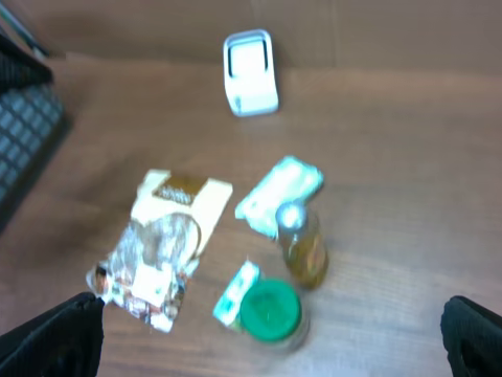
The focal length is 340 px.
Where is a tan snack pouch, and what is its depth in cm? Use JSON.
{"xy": [162, 243], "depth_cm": 49.8}
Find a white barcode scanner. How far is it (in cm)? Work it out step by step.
Location: (248, 72)
Endpoints: (244, 32), (254, 115)
Span in the image = sqrt((254 - 244)^2 + (115 - 32)^2) = 84 px
Actual span: about 15.2 cm
Distance = focal length * actual span / span in the image = 340 * 15.2 / 84 = 61.5 cm
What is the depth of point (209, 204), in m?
0.53
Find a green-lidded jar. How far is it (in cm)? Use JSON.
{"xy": [269, 312], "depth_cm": 36.1}
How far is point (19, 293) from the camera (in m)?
0.53
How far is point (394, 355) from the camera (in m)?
0.39
